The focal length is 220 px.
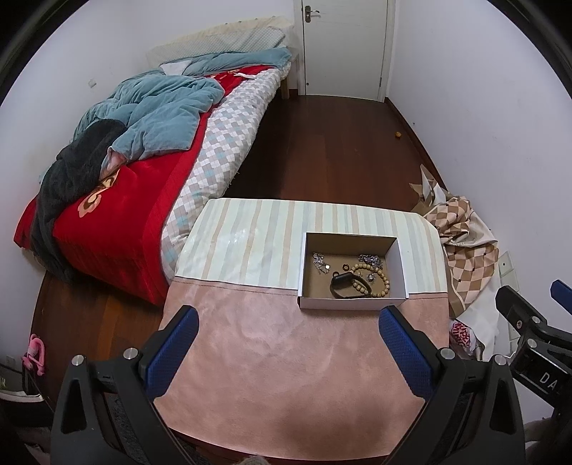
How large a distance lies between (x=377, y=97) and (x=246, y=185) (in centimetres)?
185.4

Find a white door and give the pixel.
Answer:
(343, 47)

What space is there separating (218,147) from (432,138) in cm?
137.0

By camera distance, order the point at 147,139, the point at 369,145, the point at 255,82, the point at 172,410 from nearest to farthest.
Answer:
the point at 172,410, the point at 147,139, the point at 255,82, the point at 369,145

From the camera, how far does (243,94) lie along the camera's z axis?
0.893 metres

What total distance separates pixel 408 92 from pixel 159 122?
6.069 ft

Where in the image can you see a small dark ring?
(345,267)

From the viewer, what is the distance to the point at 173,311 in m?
0.386

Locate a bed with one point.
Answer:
(143, 179)

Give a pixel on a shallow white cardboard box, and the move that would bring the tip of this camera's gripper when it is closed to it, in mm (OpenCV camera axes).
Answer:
(352,304), offset (108, 68, 211)

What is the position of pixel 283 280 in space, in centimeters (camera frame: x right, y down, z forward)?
(-0.8, 7.4, 41.6)

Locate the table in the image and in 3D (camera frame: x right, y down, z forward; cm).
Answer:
[286,358], at (-0.2, 19.8, 33.8)

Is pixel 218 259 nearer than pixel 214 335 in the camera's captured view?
No

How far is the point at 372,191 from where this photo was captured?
115.3 centimetres

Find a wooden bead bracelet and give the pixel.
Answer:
[379,283]

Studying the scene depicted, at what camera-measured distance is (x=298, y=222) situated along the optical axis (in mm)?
488

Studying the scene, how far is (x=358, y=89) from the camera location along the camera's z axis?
5.963 ft

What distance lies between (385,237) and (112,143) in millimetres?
995

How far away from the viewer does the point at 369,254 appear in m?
0.425

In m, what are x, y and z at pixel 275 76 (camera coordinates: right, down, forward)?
(-0.079, -1.096, 1.149)

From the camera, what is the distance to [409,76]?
121.7 cm

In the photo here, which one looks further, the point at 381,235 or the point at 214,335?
the point at 381,235

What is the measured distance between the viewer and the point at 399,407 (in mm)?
267
